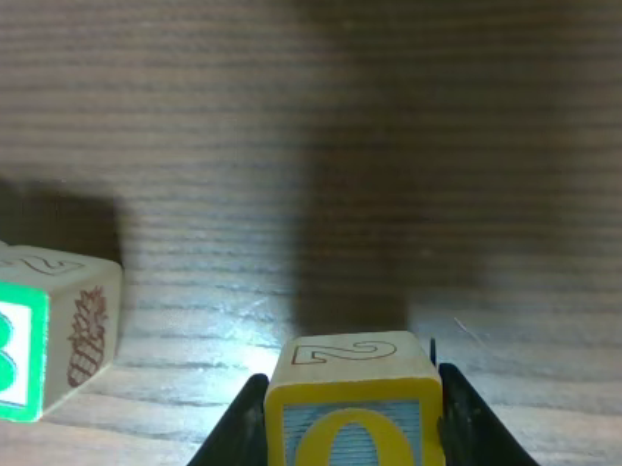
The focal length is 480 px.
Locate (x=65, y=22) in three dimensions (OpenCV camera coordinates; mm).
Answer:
(-61, -53, 124)

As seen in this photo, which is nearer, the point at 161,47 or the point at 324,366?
the point at 324,366

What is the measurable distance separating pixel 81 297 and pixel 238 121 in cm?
5.6

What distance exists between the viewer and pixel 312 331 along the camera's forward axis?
12.5 centimetres

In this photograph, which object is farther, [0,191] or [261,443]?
[0,191]

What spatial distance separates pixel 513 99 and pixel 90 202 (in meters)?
0.110

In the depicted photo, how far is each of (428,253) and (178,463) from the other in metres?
0.091

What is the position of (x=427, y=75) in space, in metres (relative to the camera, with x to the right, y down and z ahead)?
(0.028, -0.038, 0.114)

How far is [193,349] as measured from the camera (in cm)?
13.0

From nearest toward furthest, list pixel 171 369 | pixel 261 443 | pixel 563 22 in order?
pixel 261 443, pixel 563 22, pixel 171 369

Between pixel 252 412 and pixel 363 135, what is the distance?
70 millimetres

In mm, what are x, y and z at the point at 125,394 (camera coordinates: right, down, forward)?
(-51, 45, 135)

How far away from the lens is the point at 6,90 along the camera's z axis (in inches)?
5.06

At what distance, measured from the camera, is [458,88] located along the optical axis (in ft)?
0.371

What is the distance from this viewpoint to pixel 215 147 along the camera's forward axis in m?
0.123

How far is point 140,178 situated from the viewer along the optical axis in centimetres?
12.7

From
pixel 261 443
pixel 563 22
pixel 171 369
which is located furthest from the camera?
pixel 171 369

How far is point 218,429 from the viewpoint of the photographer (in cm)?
7.1

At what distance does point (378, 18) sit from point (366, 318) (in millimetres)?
74

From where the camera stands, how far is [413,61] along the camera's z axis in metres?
0.114

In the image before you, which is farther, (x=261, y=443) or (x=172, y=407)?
(x=172, y=407)

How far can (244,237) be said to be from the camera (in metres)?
0.125
